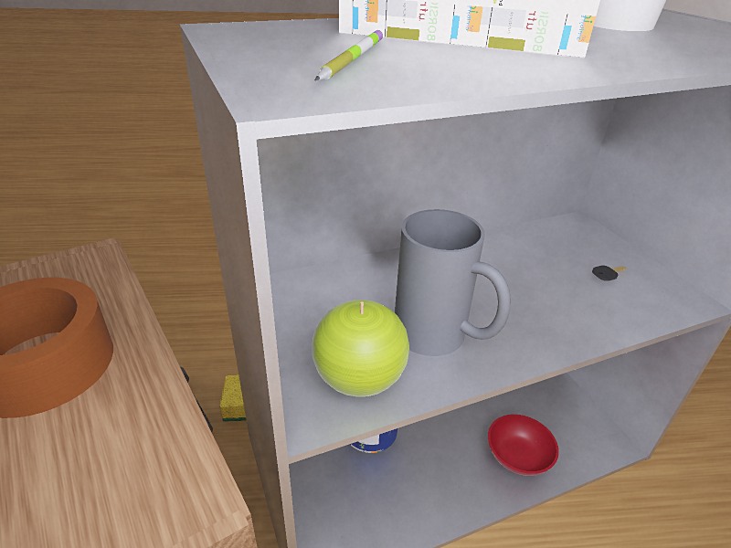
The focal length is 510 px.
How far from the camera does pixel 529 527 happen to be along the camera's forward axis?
23.04 inches

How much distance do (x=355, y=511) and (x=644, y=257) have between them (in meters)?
0.45

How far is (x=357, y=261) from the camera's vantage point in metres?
0.57

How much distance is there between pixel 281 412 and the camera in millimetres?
333

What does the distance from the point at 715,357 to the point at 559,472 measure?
39.0cm

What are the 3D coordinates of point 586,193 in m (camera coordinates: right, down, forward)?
(0.289, -0.106, 0.665)

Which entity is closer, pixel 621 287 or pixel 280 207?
pixel 280 207

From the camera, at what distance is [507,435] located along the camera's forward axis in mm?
670

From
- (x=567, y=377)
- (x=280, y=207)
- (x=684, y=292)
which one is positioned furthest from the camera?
(x=567, y=377)

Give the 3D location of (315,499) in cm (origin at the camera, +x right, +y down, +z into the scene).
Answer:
(-5.9, 26.5, 59.7)

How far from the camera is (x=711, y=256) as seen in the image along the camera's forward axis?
20.65 inches

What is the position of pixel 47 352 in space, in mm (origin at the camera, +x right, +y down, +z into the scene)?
(-219, 54, 348)

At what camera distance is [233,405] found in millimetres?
674

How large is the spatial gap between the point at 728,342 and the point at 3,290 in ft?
3.31

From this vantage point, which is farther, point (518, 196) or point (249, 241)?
point (518, 196)

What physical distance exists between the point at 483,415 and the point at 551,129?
1.265ft

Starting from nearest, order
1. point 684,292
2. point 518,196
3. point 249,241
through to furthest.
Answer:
point 249,241, point 684,292, point 518,196

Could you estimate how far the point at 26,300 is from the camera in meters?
0.41

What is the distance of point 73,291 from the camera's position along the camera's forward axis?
40.2 cm

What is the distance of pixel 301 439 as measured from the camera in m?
0.38

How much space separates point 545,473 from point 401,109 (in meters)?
0.55

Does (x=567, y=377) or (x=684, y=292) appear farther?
(x=567, y=377)

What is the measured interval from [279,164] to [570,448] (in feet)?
1.70
